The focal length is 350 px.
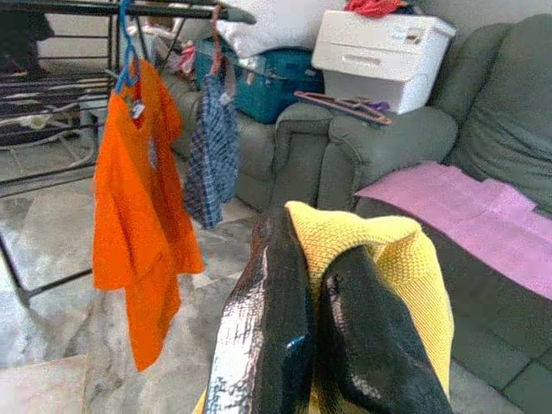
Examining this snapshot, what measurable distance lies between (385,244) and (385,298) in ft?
0.082

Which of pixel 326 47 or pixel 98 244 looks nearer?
pixel 98 244

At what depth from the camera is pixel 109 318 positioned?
3.390ft

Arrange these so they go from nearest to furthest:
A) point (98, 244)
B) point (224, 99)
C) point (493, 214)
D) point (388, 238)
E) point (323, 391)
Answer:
point (323, 391) → point (388, 238) → point (98, 244) → point (224, 99) → point (493, 214)

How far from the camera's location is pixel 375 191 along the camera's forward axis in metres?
1.024

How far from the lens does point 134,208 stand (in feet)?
1.958

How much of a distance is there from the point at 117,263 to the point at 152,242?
0.217 feet

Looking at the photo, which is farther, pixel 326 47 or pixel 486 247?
pixel 326 47

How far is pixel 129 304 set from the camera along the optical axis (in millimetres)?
699

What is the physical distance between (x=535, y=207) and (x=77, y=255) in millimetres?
1530

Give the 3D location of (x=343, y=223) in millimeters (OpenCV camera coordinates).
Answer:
(14, 4, 78)

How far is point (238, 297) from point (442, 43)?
4.707 feet

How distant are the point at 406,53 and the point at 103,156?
3.206 ft

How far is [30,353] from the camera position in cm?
92.4

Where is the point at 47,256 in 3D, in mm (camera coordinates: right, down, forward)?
(-802, 172, 1213)

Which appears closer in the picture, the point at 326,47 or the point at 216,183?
the point at 216,183

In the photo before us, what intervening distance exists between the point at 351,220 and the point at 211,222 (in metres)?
0.683

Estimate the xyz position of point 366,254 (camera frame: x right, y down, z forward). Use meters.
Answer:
(0.018, 0.010, 0.073)

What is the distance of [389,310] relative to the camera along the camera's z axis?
61 millimetres

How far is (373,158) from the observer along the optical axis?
1.058 metres

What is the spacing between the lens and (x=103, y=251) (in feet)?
1.921

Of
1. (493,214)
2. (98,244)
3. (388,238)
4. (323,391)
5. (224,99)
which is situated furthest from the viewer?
(493,214)

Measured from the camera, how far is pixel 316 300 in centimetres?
6.9
